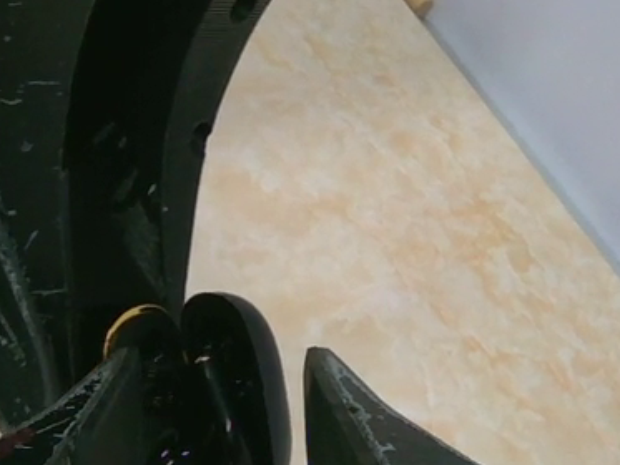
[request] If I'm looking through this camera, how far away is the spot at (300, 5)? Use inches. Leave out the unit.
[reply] 27.5
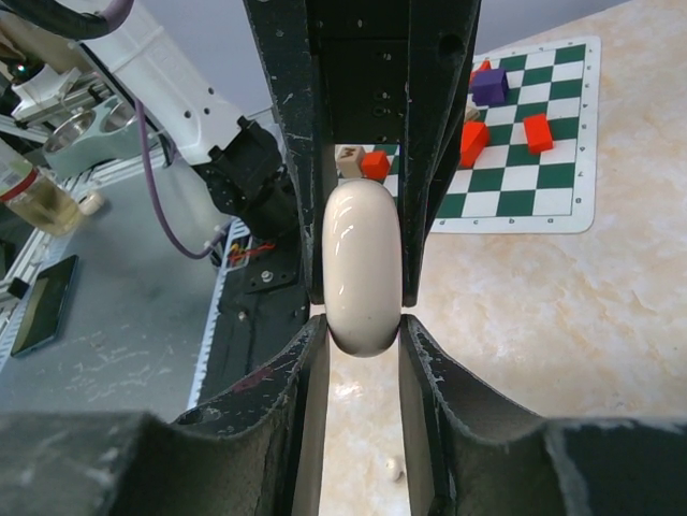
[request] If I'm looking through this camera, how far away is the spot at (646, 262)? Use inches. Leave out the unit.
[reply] 14.9
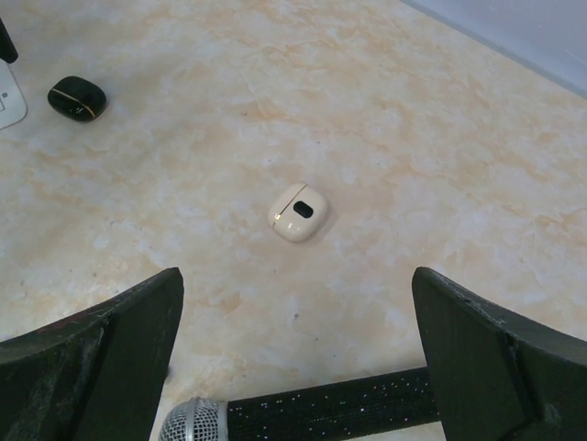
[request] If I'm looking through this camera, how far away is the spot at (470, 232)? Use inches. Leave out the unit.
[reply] 14.7
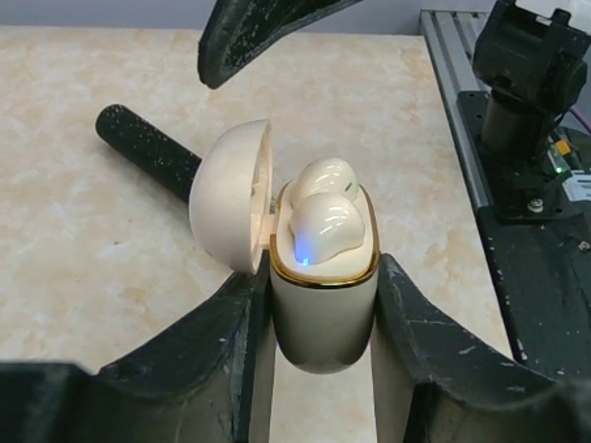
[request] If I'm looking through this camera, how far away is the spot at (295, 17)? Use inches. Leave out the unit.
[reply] 5.7
